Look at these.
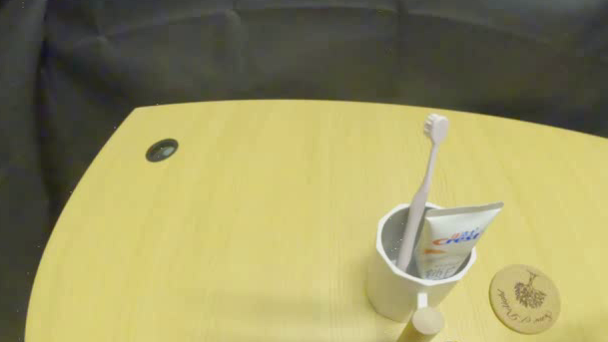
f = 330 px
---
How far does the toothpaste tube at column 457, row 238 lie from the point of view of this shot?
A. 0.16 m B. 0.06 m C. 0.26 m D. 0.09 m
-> A
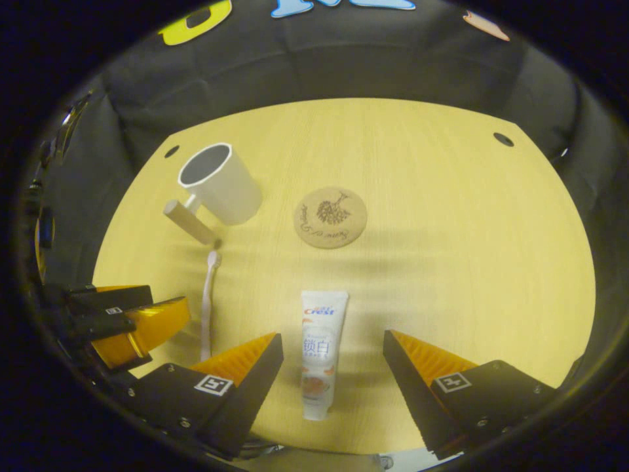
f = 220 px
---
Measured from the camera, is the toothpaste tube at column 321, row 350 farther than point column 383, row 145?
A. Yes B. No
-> B
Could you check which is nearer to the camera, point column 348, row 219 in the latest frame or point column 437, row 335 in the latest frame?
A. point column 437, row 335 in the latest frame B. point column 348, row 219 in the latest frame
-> A
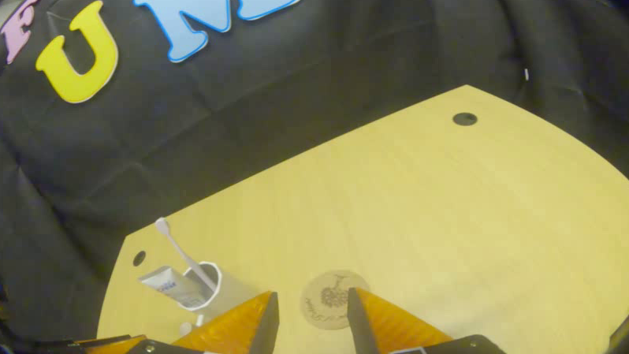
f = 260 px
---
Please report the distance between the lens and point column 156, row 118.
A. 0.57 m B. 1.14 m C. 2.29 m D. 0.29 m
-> A
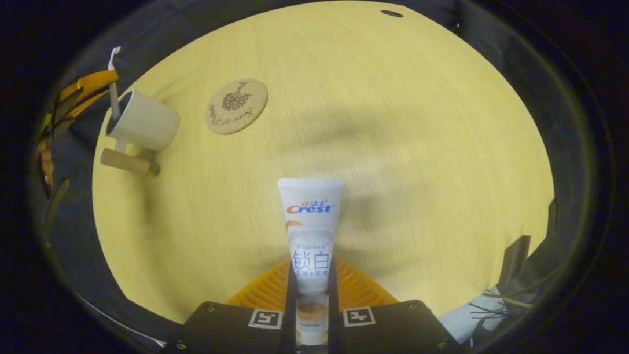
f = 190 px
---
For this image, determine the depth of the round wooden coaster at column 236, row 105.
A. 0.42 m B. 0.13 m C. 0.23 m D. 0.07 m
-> C
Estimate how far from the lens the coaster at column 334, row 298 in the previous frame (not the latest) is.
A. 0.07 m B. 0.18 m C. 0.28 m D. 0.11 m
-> C
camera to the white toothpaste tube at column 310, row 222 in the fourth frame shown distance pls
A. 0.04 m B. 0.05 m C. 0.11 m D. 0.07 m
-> C
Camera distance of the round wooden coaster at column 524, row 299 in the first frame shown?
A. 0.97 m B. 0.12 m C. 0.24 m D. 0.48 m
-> C
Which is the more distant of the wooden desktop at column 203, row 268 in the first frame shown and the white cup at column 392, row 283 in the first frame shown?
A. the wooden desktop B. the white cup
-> A
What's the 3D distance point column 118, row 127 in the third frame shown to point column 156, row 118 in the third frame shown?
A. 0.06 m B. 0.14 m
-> B
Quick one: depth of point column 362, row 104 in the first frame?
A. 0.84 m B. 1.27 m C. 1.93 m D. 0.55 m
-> D
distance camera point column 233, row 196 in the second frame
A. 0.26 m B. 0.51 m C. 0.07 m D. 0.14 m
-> A
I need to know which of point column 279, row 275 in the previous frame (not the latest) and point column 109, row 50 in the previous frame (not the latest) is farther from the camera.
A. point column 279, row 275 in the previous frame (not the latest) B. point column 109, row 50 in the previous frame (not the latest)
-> B
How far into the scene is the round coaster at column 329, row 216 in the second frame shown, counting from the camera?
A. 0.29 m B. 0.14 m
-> A
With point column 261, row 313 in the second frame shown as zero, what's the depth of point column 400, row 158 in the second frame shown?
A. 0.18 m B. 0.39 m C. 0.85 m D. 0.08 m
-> D
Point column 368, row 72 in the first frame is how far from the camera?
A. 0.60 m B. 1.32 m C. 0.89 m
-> A
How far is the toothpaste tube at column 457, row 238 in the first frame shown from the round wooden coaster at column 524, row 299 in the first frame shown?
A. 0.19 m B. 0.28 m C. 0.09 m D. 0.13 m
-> A
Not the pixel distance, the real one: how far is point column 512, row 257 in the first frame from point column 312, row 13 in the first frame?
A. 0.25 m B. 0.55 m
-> B
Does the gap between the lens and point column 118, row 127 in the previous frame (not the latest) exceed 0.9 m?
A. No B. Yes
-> A
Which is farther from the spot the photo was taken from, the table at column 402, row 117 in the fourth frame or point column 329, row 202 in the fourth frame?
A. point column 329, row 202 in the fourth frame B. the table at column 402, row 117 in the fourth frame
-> B
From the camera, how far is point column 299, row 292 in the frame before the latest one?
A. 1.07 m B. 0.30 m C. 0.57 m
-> B
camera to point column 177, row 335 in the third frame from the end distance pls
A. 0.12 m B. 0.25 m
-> B
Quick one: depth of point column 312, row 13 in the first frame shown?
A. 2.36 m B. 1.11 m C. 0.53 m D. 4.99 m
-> C
